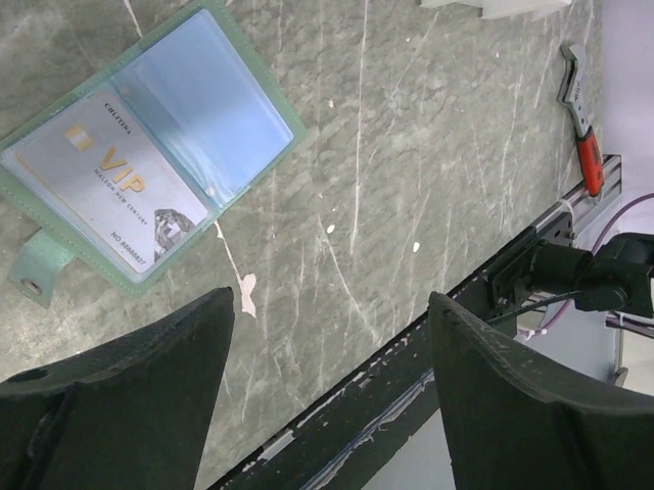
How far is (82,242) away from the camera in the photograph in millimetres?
246

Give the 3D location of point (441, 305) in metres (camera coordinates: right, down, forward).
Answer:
(0.034, 0.018, 0.129)

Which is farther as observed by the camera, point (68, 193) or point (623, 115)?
point (623, 115)

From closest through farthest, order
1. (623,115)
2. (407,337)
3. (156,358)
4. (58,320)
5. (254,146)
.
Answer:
(156,358) < (58,320) < (254,146) < (407,337) < (623,115)

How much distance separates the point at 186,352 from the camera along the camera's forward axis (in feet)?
0.36

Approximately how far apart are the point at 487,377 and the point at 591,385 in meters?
0.02

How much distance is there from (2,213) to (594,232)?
729mm

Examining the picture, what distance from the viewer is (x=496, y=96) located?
455mm

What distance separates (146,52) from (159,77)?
1.4cm

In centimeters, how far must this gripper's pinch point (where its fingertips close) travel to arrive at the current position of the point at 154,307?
16.9

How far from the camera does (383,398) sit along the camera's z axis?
42.8 cm

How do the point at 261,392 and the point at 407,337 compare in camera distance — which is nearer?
the point at 261,392

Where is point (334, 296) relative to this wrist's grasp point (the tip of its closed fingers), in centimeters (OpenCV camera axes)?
(0.6, 2.4, 21.7)

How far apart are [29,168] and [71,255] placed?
0.160ft

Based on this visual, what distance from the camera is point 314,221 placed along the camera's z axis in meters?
0.34

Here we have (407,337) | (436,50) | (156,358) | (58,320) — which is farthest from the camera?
(407,337)

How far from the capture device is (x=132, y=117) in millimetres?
248

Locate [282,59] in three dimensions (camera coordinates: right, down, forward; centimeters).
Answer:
(-3.0, -12.5, 30.0)

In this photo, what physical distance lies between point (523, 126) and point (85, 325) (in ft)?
1.56

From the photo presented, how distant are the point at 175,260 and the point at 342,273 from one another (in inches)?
5.50

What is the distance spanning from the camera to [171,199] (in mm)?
264

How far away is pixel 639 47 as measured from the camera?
1.976 ft

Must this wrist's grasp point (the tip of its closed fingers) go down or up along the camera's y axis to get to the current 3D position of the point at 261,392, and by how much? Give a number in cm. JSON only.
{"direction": "down", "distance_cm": 9.5}

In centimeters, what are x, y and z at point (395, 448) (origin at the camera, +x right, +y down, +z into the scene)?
(7.2, 21.0, 44.9)

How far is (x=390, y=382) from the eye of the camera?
1.408 feet

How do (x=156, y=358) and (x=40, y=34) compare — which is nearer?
(x=156, y=358)

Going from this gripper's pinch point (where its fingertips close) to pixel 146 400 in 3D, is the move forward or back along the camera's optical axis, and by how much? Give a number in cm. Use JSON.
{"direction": "back", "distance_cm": 6.1}
